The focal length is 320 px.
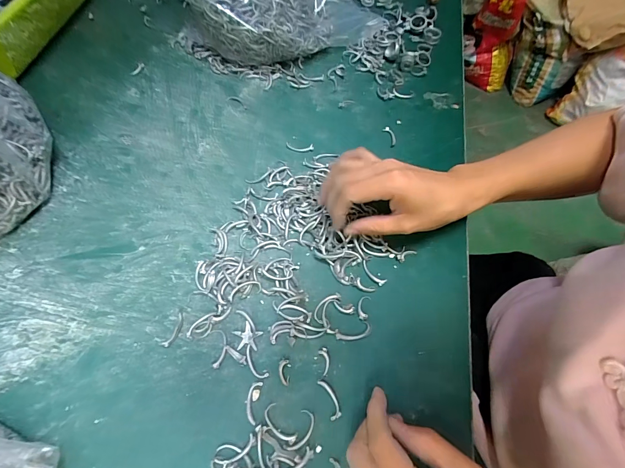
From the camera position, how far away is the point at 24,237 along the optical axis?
0.312m

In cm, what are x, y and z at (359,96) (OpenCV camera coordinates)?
(6.2, -18.1, 42.6)

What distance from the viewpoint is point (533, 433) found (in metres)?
0.263

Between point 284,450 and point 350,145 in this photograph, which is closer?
point 284,450

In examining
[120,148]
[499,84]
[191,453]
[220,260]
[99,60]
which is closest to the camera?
[191,453]

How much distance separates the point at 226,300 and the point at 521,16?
179.3 centimetres

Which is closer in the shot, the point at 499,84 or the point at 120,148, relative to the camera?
the point at 120,148

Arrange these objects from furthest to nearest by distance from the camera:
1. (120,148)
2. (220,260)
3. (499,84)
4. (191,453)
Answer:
(499,84) → (120,148) → (220,260) → (191,453)

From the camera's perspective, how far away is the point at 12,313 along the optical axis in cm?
27.8

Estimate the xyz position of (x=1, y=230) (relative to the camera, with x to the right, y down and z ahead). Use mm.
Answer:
(-288, -3, 302)

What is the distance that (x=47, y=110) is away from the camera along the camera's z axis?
38.8 cm

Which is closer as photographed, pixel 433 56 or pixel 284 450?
pixel 284 450

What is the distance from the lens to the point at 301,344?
27.4 centimetres

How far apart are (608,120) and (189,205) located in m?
0.420

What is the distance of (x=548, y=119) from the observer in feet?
5.232

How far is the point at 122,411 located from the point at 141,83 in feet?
1.274

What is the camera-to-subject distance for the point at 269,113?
40.7cm

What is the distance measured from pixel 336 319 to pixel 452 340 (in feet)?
0.334

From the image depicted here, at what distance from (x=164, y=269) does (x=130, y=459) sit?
147 mm

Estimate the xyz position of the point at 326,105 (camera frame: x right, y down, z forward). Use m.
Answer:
(0.018, -0.166, 0.419)

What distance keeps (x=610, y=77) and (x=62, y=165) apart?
2.020m

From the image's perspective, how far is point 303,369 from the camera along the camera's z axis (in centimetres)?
26.6

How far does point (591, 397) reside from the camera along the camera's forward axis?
19.1 cm
